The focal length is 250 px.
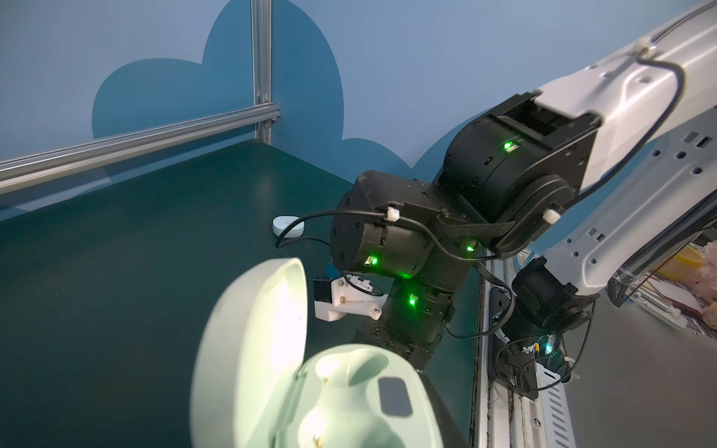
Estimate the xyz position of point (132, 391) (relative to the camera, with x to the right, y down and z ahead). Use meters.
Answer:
(-0.233, 0.145, 0.263)

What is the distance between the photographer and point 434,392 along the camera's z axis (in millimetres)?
77

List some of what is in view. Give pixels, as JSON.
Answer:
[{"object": "open mint-green charging case", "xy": [349, 392]}]

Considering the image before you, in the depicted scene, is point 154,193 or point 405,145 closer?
point 154,193

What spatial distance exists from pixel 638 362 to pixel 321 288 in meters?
0.615

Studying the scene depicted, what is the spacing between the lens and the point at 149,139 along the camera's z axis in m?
0.461

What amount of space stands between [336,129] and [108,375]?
61.3cm

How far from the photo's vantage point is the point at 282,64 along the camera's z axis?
634 mm

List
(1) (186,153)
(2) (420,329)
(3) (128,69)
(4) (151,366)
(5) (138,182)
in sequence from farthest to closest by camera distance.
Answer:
(1) (186,153), (5) (138,182), (3) (128,69), (4) (151,366), (2) (420,329)

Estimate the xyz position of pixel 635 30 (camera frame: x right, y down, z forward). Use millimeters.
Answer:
(439, -312, 394)

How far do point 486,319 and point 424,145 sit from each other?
381 millimetres

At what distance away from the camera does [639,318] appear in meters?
0.563

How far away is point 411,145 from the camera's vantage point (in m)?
0.610

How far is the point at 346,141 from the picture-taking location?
0.670 m

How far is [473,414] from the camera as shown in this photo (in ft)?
1.099

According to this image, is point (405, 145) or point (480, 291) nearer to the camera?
point (480, 291)

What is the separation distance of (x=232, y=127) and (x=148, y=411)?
0.543 meters

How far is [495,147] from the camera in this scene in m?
0.174
